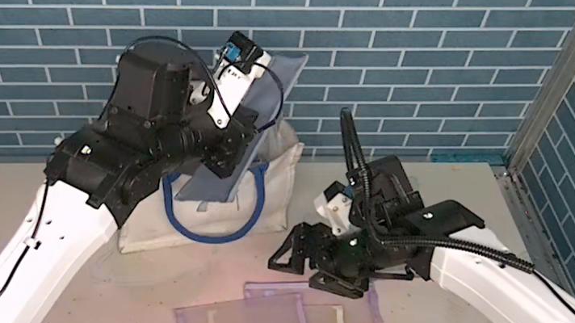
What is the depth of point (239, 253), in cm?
107.5
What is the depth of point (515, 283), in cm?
54.2
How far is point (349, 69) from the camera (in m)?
1.101
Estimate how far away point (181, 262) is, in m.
1.077
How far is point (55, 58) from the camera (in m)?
1.077
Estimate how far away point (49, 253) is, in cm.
48.4
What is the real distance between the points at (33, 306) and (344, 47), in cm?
78.8
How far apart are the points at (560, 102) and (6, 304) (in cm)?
109.0
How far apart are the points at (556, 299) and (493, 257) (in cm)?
6.3
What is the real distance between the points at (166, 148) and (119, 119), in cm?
5.7
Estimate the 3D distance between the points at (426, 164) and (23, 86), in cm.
84.2
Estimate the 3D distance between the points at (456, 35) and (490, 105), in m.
0.200
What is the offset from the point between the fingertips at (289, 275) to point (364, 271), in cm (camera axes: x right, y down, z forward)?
7.8, -1.7, -11.1
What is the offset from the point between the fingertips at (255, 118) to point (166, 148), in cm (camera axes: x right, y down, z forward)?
-9.8, 5.2, -14.4
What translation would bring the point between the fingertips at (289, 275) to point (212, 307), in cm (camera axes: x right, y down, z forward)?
-10.9, 7.0, 16.2
